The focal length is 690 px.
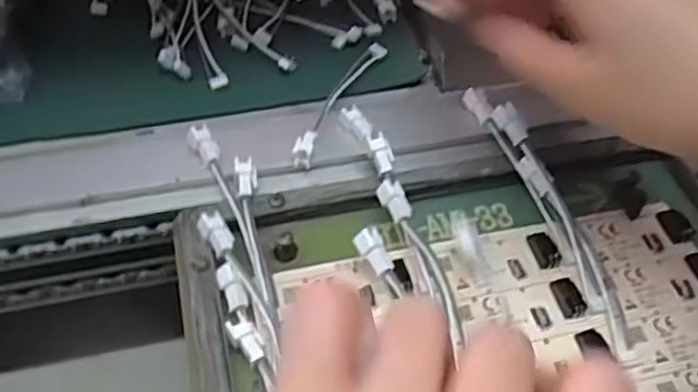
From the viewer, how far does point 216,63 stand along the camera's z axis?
1.177 ft

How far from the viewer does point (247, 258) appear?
283mm

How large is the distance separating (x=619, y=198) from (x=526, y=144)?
0.05 meters

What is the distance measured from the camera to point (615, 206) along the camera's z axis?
12.55 inches

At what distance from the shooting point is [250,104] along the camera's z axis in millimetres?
350

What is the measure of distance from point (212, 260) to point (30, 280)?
3.64 inches

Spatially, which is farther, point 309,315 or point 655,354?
point 655,354

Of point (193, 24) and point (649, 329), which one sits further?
point (193, 24)

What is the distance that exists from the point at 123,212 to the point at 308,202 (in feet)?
0.26

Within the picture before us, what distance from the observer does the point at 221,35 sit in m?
0.38

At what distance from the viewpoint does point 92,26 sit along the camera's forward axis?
0.38 metres

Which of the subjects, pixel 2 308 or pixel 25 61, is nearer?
pixel 2 308

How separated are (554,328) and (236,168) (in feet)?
0.49

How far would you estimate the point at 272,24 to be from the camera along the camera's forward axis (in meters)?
0.38

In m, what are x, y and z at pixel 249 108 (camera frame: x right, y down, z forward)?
(-0.050, -0.045, 0.350)

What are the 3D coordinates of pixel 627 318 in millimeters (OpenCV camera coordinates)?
(115, 50, 285)

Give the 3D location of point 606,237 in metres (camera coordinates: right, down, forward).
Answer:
(0.115, 0.019, 0.308)

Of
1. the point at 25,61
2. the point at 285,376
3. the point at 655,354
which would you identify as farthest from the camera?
the point at 25,61

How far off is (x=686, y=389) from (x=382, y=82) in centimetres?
19.8

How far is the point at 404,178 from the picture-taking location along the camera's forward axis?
31.2 cm

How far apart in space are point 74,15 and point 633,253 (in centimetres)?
31.3

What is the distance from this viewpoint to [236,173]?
300 mm

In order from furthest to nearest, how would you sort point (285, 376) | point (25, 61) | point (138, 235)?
point (25, 61), point (138, 235), point (285, 376)
